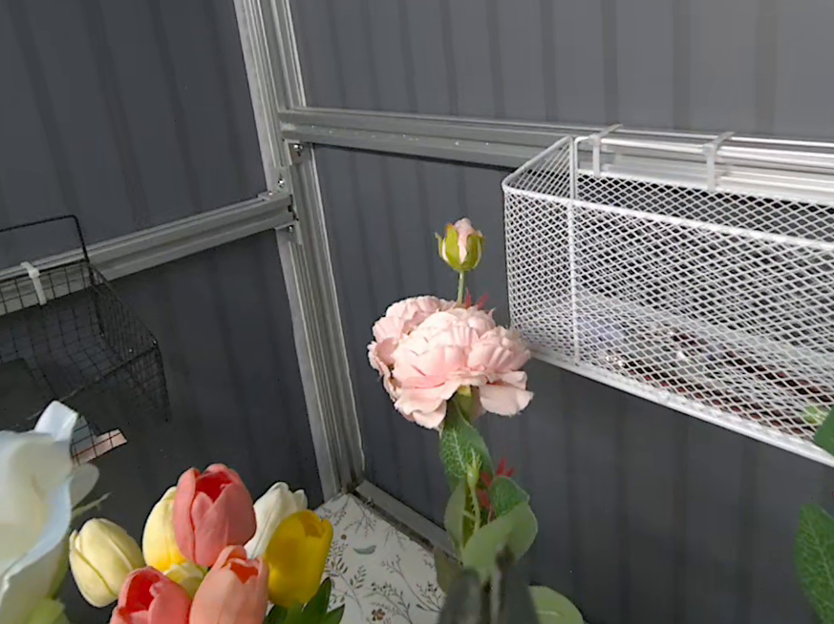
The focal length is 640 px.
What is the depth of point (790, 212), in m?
0.388
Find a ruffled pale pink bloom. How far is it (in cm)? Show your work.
Location: (458, 349)
Edges: (388, 376), (528, 352)
Span in the image = √((528 − 388)² + (376 − 352)²) = 142 px
Actual span ≈ 7.5 cm
Distance = focal length × actual span ÷ span in the image = 640 × 7.5 ÷ 142 = 33.8 cm
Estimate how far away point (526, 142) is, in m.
0.514
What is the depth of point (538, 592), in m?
0.304
